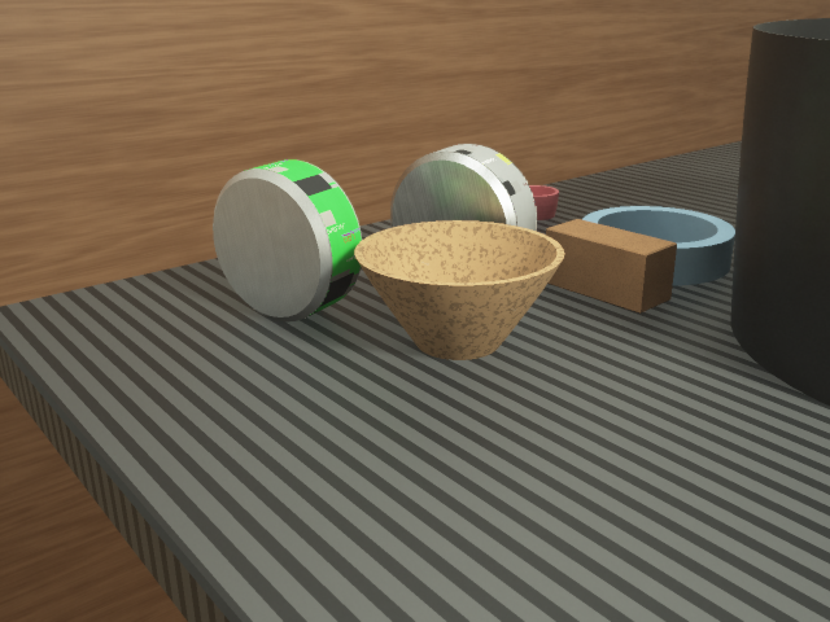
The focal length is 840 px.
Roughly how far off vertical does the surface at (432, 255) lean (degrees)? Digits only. 30
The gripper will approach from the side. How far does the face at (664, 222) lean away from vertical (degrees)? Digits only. 0
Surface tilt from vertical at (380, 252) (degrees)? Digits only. 28
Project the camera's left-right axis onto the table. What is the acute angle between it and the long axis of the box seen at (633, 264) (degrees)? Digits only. 48
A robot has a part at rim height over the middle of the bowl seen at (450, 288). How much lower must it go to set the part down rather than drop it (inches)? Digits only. 2
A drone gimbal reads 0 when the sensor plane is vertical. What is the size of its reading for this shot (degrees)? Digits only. 22
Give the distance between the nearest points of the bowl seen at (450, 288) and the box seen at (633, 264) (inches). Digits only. 2
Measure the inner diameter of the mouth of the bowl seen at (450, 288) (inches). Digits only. 4
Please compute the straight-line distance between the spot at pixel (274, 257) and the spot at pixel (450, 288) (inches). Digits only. 5
